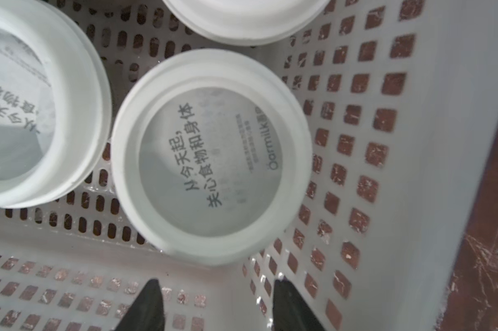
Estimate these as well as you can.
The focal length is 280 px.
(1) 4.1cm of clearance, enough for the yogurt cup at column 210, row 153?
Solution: no
